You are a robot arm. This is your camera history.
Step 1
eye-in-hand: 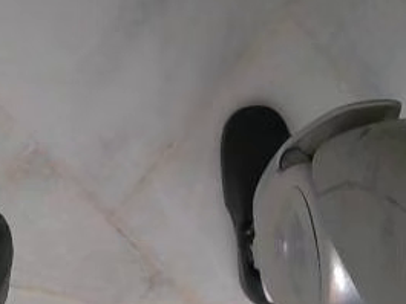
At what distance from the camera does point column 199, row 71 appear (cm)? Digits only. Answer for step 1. 57.7
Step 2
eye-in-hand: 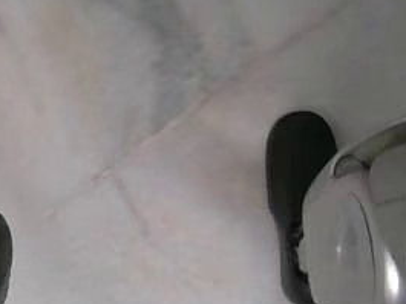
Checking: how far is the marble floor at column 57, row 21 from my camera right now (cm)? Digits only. 59.8
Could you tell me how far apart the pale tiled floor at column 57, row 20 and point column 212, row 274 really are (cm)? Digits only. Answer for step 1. 27.5
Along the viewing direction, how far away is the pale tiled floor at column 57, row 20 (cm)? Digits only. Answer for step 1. 57.0
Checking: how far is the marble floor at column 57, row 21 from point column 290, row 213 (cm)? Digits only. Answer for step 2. 28.4
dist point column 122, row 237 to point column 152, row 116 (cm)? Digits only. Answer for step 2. 12.1
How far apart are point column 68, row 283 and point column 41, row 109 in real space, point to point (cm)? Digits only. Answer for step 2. 17.4
